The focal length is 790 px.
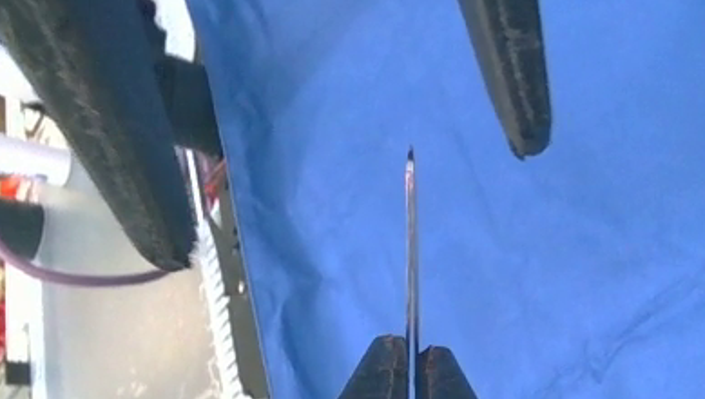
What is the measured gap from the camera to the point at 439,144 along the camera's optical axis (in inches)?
16.47

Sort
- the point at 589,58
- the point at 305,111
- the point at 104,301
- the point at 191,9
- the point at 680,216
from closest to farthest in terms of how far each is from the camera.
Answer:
the point at 680,216
the point at 589,58
the point at 305,111
the point at 191,9
the point at 104,301

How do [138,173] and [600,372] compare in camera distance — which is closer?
[138,173]

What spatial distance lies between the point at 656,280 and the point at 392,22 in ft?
0.796

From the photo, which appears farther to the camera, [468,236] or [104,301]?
[104,301]

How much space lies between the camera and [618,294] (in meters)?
0.310

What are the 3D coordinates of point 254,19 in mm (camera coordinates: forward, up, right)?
(613, 134, -71)

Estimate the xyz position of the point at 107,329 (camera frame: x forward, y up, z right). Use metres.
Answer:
(0.738, -0.121, -0.223)

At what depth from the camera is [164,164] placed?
12.9 centimetres

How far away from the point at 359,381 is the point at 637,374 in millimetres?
214

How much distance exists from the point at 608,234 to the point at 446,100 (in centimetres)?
13.4

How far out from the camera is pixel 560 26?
0.368m

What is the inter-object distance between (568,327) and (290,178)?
0.814 ft

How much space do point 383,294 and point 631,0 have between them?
19.6 cm

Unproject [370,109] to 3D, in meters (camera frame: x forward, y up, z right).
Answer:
(0.475, 0.053, 0.012)

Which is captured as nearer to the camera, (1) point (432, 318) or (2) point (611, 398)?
(2) point (611, 398)

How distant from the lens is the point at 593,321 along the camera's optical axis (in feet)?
1.040

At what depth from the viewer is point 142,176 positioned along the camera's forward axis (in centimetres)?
11.9

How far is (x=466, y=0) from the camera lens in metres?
0.116

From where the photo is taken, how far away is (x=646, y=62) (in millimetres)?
325

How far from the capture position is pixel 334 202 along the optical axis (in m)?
0.485

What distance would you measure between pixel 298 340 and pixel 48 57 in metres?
0.367

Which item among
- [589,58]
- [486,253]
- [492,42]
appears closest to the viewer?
[492,42]
